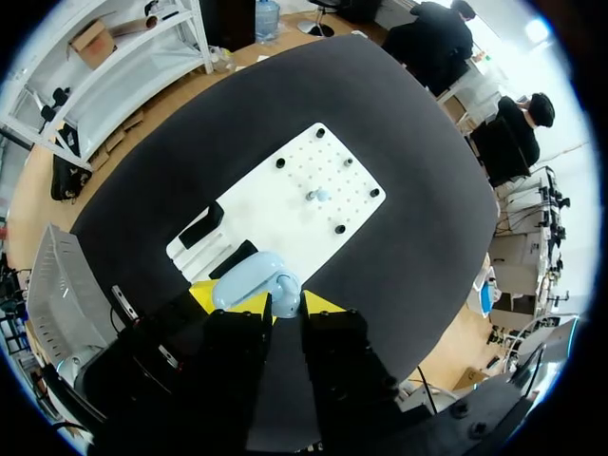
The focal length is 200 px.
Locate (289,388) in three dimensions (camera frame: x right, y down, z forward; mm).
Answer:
(-5, 263, 236)

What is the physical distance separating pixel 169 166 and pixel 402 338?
0.479 m

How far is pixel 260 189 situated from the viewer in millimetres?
263

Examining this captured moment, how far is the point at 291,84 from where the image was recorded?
0.300m

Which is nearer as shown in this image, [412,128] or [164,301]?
[164,301]

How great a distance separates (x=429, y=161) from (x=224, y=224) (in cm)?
39.5

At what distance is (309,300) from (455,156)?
0.498 metres

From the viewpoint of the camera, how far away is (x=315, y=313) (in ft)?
0.292

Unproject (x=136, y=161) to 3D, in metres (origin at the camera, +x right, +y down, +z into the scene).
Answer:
(-0.256, -0.100, 0.245)

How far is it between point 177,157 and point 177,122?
0.070 meters

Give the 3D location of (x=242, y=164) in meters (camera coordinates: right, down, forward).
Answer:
(-0.070, -0.080, 0.269)

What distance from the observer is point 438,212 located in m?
0.314

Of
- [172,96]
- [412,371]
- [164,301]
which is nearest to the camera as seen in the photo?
[164,301]

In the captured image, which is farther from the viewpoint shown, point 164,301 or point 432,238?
point 432,238

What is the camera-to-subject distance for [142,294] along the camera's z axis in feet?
0.731

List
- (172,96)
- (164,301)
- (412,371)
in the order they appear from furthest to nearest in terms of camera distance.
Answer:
(172,96) → (412,371) → (164,301)

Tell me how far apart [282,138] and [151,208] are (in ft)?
0.729

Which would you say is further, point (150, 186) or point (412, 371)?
point (412, 371)

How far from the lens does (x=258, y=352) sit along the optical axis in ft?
0.214

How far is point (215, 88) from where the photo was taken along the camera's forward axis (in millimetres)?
279

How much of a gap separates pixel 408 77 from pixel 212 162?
0.522 m

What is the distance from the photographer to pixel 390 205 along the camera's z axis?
29.6 cm

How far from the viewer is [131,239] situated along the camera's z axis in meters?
0.231
